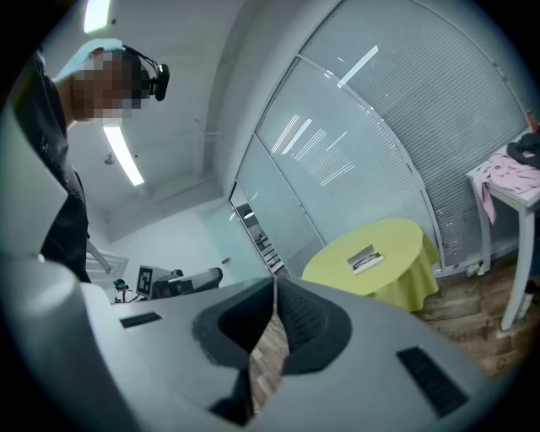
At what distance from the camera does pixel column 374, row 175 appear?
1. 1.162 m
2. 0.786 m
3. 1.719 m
2

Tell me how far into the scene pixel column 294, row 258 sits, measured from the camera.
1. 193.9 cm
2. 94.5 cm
1

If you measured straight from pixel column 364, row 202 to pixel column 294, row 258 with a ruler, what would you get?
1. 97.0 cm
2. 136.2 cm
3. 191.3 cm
2

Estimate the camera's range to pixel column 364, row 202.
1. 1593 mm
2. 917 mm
2

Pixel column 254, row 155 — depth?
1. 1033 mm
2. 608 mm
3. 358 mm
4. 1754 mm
4

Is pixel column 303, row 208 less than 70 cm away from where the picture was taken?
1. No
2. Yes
1

